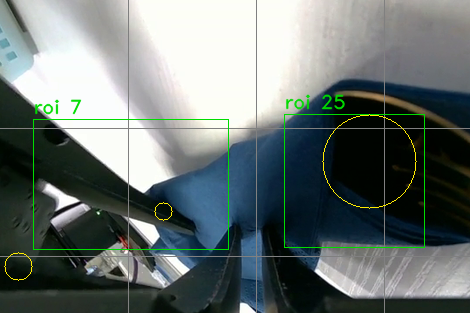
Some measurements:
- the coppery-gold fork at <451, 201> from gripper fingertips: 9cm
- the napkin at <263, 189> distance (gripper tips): 3cm
